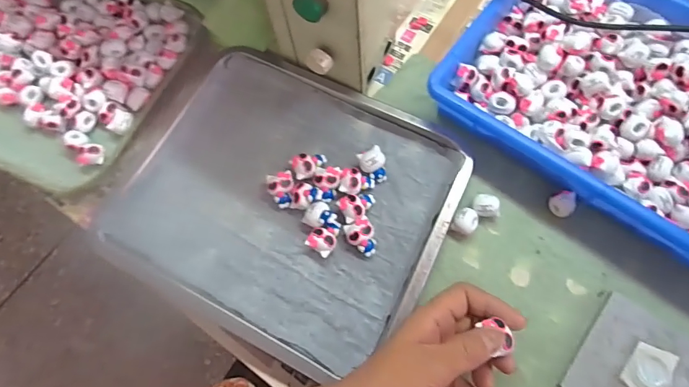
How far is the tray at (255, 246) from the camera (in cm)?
44.1
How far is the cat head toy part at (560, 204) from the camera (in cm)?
42.8
